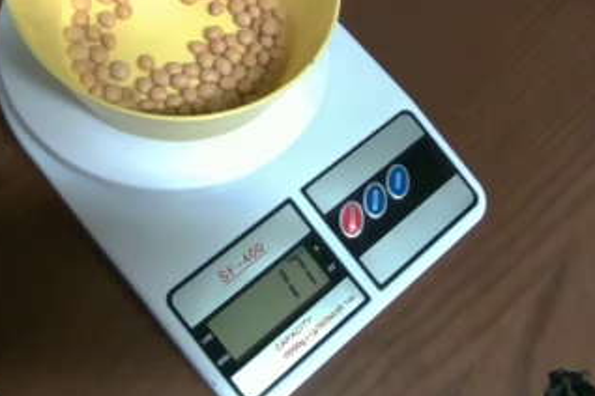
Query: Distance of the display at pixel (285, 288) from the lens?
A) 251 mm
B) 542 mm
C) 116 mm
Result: A
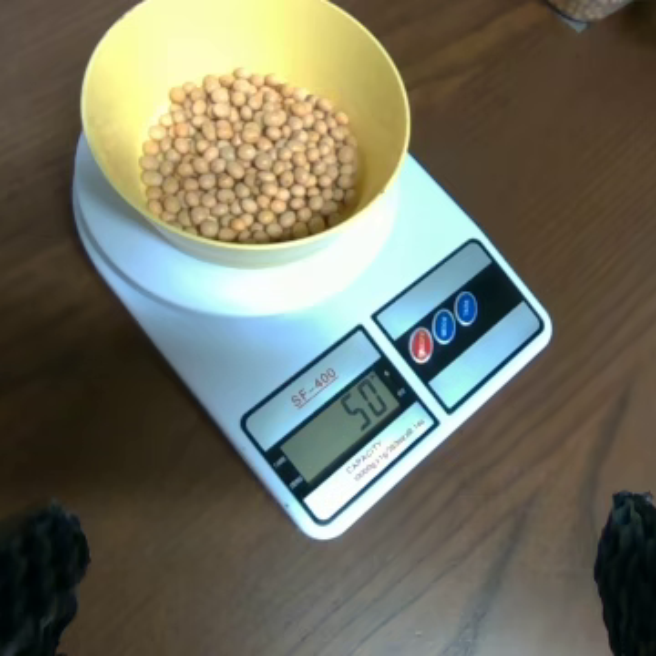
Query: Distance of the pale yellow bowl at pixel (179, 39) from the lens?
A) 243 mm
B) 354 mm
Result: A
